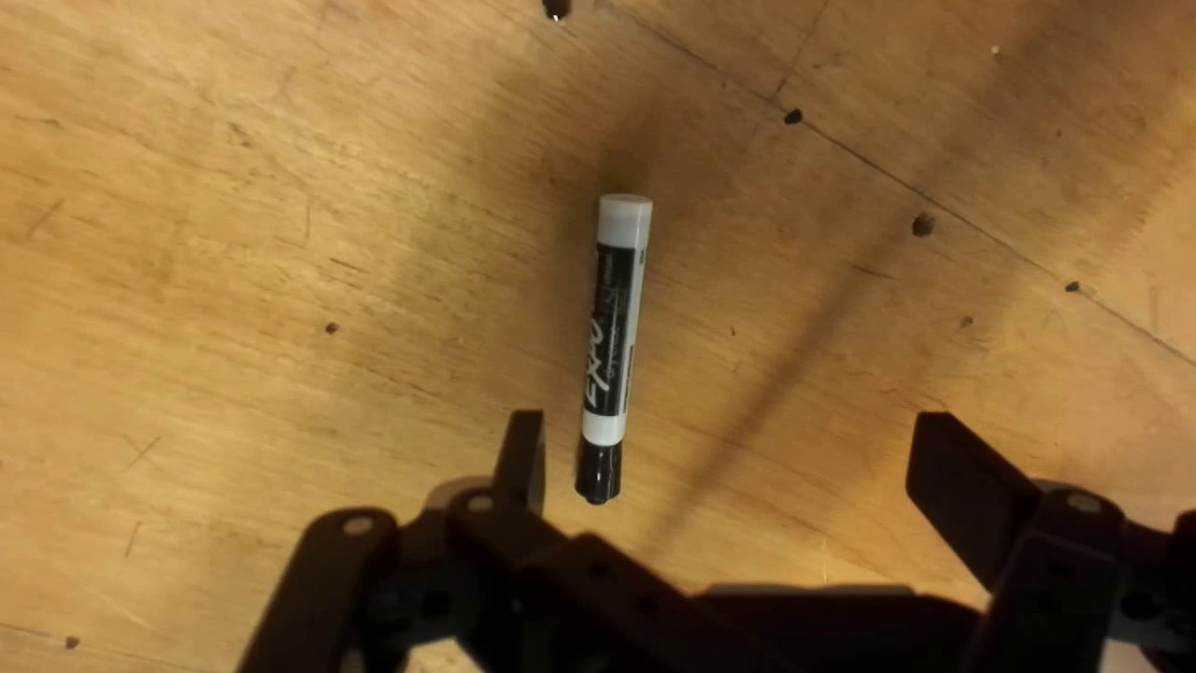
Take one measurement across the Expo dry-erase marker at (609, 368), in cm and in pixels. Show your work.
True span ≈ 11.6 cm
Edge pixels: (596, 504), (627, 194)
Apparent span = √((627 - 596)² + (504 - 194)²) = 312 px
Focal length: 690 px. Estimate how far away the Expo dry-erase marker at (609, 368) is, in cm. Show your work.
Depth = focal length × true span / apparent span = 690 × 11.6 / 312 = 25.7 cm
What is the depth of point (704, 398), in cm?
27.1
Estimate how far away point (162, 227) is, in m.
0.216
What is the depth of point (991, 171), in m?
0.258
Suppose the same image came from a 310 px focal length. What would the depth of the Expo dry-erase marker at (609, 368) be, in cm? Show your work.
Depth = focal length × true span / apparent span = 310 × 11.6 / 312 = 11.5 cm
